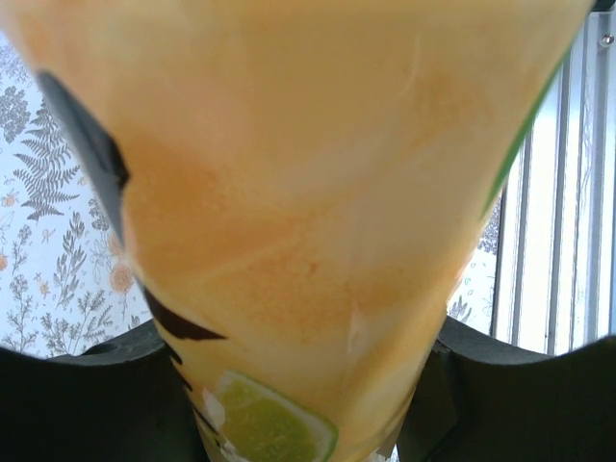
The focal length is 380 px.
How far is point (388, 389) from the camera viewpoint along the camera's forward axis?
0.246 ft

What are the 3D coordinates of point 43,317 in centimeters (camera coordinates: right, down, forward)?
(-29.1, 9.5, 41.7)

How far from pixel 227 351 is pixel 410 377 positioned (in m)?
0.039

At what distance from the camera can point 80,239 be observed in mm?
424

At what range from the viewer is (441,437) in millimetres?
75

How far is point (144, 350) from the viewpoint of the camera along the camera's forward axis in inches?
2.77

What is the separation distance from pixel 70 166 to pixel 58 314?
0.558ft

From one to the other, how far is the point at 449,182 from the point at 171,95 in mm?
38

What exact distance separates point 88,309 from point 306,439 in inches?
16.17

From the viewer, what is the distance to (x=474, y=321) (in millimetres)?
337

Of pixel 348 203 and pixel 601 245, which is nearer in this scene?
pixel 348 203

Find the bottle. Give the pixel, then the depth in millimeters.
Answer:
[308,192], 50 millimeters

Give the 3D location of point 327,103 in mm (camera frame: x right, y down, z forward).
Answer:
(3, -16, 46)

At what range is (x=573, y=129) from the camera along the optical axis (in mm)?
348

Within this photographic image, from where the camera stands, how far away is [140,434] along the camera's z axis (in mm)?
65

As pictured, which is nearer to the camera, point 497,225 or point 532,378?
point 532,378

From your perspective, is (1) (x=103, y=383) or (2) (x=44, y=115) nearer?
(1) (x=103, y=383)

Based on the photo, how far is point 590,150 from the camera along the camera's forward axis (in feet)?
1.123
